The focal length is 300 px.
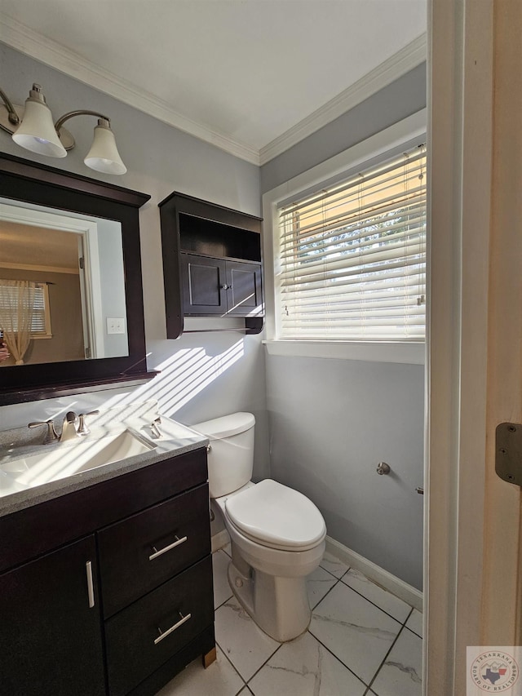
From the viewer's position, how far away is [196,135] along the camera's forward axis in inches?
62.7

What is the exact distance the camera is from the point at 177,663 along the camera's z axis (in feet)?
3.51

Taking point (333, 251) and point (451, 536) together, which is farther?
point (333, 251)

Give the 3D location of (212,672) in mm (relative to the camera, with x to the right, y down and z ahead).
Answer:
(-186, 1247, 1146)

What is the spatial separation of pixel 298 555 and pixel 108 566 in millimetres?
682

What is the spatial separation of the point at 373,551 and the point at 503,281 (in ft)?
5.25

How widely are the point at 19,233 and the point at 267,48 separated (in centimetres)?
123

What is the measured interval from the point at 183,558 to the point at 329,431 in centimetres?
93

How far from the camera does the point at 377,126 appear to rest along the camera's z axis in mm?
1359

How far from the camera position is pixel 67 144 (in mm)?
1212

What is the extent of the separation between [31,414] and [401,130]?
6.28 ft

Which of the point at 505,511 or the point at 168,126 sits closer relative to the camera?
the point at 505,511

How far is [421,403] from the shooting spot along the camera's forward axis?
4.26 feet

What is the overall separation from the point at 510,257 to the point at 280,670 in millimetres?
1573

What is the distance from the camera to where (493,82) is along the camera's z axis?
418mm

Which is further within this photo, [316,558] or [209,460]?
[209,460]

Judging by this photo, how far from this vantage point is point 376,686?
1.09 metres

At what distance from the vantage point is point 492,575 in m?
0.46

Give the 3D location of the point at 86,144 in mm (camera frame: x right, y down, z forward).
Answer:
(-749, -874, 1284)

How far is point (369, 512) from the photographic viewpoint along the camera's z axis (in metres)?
1.52

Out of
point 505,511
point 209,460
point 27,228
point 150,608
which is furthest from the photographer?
point 209,460

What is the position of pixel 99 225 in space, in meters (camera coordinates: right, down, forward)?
(-0.72, -0.54, 1.33)

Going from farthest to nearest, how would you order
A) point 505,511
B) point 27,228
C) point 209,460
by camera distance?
point 209,460 > point 27,228 > point 505,511
